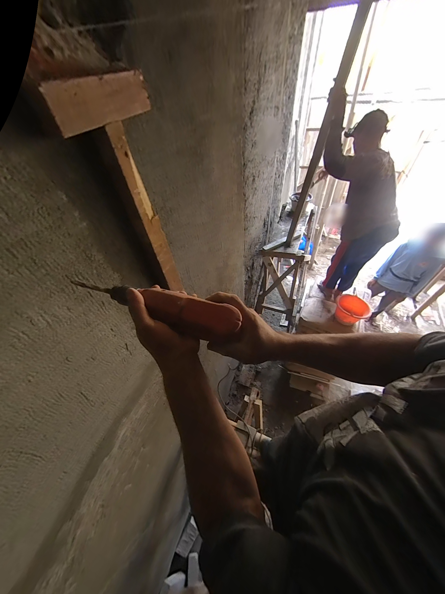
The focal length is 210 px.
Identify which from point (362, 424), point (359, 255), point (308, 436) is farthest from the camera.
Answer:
point (359, 255)

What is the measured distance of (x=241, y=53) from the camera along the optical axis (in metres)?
0.83

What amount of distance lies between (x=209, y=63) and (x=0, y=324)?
880 millimetres

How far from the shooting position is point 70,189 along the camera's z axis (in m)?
0.35

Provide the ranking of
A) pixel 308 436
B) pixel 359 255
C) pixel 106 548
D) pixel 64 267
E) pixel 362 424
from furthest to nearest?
1. pixel 359 255
2. pixel 106 548
3. pixel 64 267
4. pixel 308 436
5. pixel 362 424

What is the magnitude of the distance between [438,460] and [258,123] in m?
1.58

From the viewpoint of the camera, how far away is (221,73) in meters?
0.73

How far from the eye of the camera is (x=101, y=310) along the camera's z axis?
18.71 inches

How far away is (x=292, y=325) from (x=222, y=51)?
2.58 meters

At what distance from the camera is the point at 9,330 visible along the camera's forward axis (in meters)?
0.32

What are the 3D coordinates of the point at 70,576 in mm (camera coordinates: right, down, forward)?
(-424, 778, 575)

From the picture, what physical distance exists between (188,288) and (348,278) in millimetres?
1823

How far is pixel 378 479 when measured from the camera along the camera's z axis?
0.16 meters

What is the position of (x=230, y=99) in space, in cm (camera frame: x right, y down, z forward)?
(3.4, -80.0, 83.9)

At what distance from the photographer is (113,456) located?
2.093 feet

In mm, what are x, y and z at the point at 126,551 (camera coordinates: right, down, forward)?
(-429, 1133, 919)

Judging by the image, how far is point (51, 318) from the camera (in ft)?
1.24

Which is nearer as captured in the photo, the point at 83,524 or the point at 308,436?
the point at 308,436

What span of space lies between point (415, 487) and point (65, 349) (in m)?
0.53

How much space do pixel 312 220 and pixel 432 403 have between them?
2.63 metres

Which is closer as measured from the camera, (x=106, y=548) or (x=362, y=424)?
(x=362, y=424)

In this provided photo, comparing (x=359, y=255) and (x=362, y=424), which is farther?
(x=359, y=255)

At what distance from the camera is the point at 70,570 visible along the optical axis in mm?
574
